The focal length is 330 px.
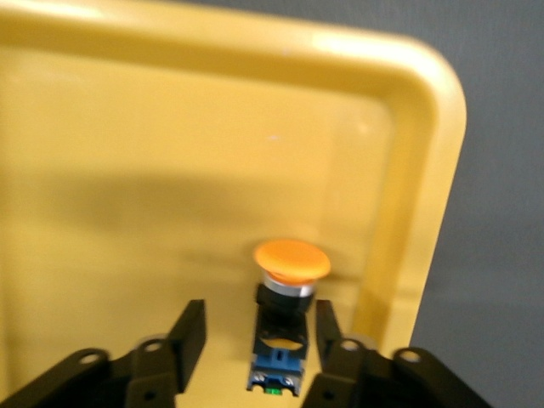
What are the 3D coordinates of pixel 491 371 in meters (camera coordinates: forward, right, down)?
(0.211, 0.141, 0.108)

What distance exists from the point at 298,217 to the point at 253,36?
0.09 m

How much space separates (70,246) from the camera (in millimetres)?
192

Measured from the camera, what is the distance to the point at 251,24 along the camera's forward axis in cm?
14.2

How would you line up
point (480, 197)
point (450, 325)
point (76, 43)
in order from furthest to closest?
point (450, 325) > point (480, 197) > point (76, 43)

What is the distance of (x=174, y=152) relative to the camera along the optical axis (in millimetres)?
179

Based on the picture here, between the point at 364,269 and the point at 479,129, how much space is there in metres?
0.10

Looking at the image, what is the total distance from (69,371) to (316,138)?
0.14 m

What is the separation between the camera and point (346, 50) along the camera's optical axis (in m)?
0.14

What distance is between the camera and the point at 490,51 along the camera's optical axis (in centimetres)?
16.5

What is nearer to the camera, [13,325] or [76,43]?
[76,43]

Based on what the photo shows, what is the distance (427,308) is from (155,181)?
0.18 meters

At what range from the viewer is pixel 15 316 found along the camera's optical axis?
0.667 ft

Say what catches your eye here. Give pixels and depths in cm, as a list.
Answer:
- orange-capped button [289,319]: 16.8 cm
- orange button [287,289]: 16.3 cm

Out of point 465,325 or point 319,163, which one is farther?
point 465,325

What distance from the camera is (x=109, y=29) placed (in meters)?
0.14

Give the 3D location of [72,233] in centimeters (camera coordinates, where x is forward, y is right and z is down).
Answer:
(19.0, -11.7, 1.6)

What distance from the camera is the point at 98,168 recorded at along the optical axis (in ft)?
0.59
